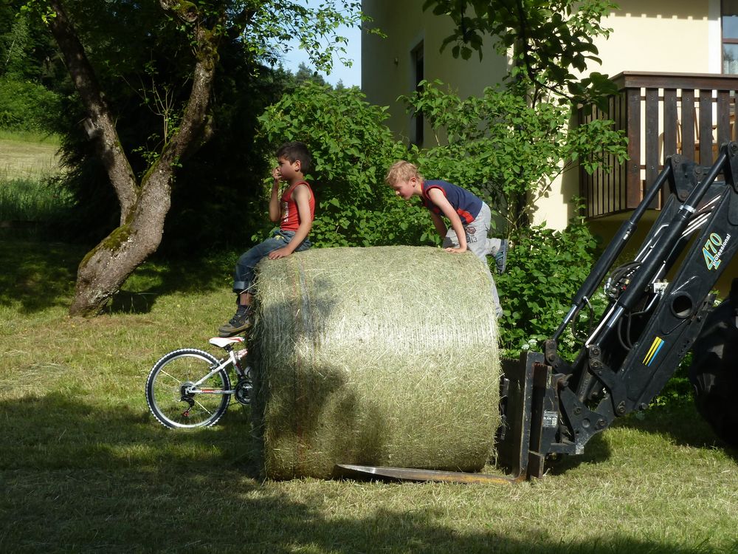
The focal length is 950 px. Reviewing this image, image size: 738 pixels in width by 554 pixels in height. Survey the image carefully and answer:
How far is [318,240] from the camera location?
33.4ft

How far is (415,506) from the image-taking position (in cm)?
495

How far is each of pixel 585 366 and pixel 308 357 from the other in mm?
1651

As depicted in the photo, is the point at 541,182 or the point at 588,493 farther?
the point at 541,182

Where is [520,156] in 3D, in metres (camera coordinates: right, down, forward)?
(1.59, -1.26, 9.97)

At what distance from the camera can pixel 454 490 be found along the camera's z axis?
5.28 meters

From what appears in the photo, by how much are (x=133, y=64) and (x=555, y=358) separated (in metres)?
10.6

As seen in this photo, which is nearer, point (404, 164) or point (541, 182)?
point (404, 164)

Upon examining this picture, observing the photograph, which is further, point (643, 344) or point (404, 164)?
point (404, 164)

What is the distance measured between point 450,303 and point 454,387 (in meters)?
0.49

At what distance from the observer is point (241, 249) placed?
59.7 feet

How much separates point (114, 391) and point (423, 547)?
511 centimetres

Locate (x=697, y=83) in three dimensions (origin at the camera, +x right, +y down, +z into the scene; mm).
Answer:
(3663, -2150, 10609)

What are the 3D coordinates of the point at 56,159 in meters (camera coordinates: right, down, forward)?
(-10.56, -3.98, 32.16)

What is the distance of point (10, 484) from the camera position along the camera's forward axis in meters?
5.42

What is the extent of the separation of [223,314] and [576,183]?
517 centimetres

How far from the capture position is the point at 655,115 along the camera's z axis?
10.4 m

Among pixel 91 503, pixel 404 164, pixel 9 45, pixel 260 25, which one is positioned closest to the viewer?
pixel 91 503

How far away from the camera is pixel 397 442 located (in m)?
5.36

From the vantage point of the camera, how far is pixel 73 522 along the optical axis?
462 centimetres

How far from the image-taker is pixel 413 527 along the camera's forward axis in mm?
4586

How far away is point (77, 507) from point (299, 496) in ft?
3.80

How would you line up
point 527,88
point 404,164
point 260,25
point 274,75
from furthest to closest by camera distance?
point 274,75 → point 260,25 → point 527,88 → point 404,164
